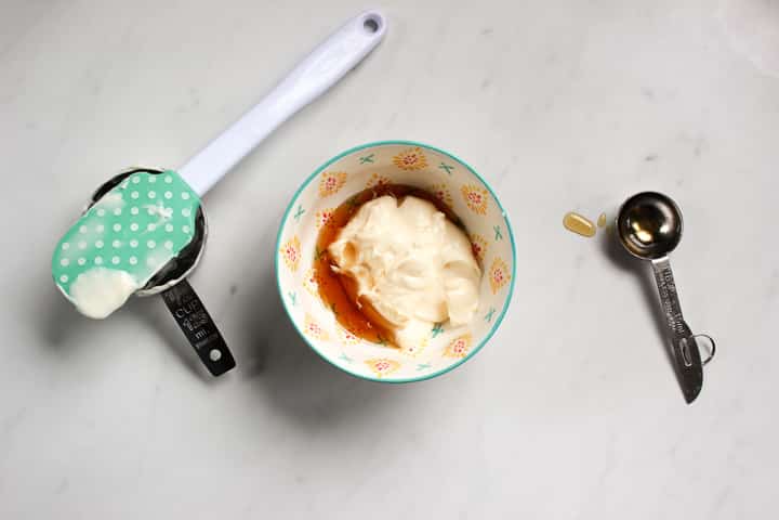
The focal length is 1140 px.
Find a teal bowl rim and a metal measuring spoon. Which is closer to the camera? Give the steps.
Teal bowl rim: at (313, 346), depth: about 61.2 cm
Metal measuring spoon: at (656, 244), depth: about 68.1 cm
Compare the depths: 61.2 < 68.1
Answer: teal bowl rim
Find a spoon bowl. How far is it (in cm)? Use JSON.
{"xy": [649, 225], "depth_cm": 68.0}
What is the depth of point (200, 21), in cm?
68.4
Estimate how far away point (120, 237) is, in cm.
60.9
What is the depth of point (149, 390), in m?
0.672
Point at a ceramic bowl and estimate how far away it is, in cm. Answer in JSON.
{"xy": [445, 189], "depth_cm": 65.3}
